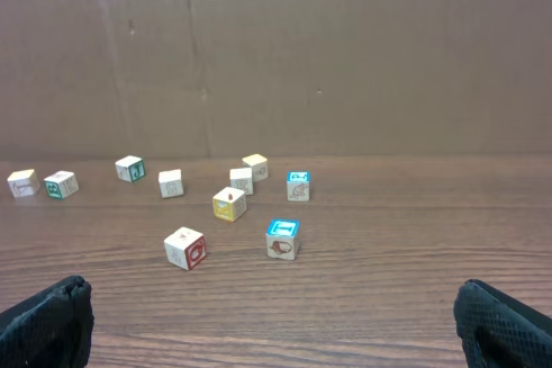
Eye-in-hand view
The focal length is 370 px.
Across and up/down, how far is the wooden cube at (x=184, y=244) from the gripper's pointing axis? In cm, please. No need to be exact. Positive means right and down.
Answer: [-10, 16]
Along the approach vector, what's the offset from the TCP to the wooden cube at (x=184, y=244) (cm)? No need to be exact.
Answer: 24
